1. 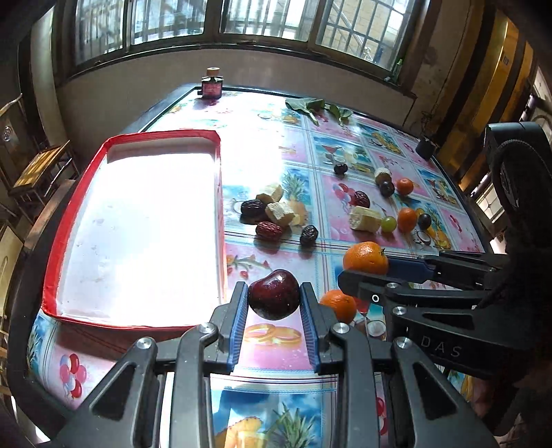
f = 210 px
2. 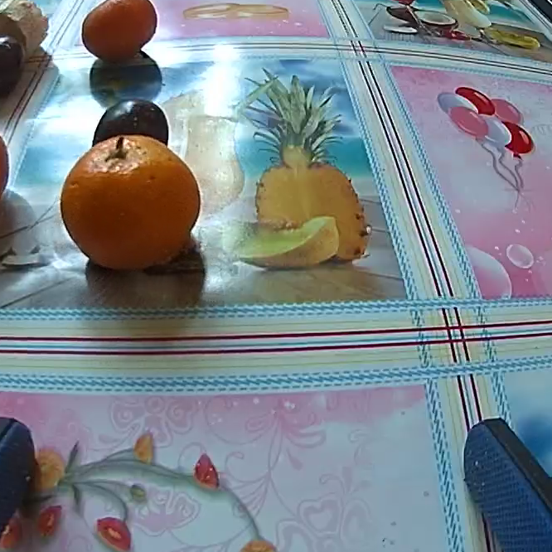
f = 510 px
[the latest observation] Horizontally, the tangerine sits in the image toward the left.
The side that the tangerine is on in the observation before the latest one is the right.
